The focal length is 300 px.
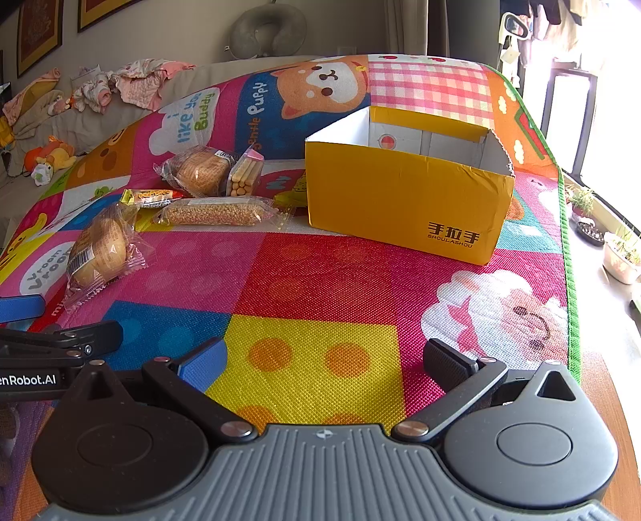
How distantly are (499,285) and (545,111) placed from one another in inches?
125.24

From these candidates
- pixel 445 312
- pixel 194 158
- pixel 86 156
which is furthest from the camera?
pixel 86 156

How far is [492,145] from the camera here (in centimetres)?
26.2

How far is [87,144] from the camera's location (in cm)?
104.3

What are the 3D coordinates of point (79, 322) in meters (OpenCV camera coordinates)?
(-0.178, 0.037, 0.160)

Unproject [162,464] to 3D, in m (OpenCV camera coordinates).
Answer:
(-0.030, 0.035, 0.040)

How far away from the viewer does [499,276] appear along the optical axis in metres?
0.207

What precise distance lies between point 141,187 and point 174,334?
0.298 metres

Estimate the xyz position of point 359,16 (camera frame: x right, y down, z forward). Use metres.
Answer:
(0.139, -1.034, 0.880)

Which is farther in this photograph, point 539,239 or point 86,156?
point 86,156

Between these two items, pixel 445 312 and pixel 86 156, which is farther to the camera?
pixel 86 156

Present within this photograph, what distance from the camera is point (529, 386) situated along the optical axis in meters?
0.065

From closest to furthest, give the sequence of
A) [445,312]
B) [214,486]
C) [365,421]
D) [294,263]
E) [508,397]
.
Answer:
[214,486] < [508,397] < [365,421] < [445,312] < [294,263]

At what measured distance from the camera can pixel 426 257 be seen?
0.224 m

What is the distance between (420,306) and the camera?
7.23 inches

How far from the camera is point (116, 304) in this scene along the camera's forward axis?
17.7 cm

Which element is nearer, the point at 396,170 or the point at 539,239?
the point at 396,170

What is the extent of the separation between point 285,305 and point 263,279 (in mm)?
32

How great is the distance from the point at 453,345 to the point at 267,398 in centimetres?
10.7

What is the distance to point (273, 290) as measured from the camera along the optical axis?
19.4 cm

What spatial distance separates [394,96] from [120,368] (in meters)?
0.446

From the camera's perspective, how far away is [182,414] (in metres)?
0.063

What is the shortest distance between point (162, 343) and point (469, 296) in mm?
200
